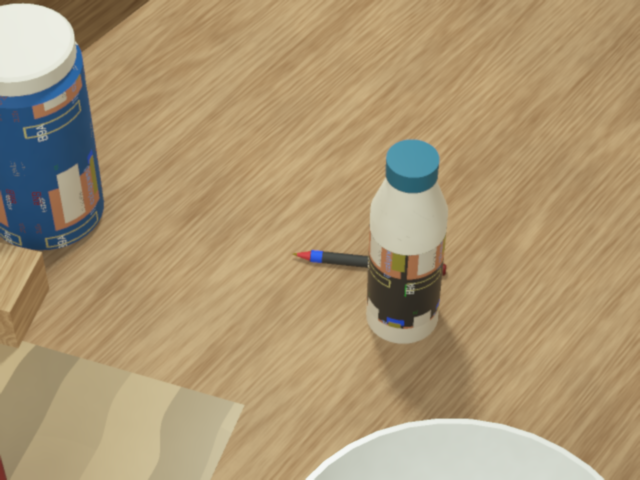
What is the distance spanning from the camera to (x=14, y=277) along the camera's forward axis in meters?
0.948

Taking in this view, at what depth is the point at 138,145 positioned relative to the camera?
1.074 metres

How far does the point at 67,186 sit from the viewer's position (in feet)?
3.177

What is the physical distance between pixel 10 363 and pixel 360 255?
0.231 m

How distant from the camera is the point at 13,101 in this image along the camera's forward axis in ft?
2.974

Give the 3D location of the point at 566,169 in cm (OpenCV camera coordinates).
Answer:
(16.8, -4.8, 106.0)

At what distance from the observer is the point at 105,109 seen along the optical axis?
109.7 centimetres

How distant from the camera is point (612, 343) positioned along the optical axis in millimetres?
962

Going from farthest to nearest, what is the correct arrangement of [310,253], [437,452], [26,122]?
[310,253], [26,122], [437,452]

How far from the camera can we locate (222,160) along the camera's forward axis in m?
1.064

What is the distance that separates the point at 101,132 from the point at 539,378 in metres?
0.355

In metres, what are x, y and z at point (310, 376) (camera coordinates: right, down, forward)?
(-0.006, 0.083, 0.945)

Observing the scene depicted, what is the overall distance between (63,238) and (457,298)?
25.6cm

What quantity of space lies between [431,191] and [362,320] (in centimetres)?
12.9

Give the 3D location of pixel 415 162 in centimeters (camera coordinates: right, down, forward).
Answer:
(5.3, -4.3, 86.7)

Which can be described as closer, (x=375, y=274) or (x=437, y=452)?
(x=437, y=452)

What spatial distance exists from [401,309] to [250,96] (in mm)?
244

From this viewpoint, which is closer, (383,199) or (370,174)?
(383,199)

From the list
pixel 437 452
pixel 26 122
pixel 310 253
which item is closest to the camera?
pixel 437 452

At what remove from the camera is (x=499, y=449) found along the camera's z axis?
84.0 cm

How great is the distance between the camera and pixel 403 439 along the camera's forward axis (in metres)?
0.835

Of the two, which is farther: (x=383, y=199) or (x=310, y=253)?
(x=310, y=253)

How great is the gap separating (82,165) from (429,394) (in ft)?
0.847
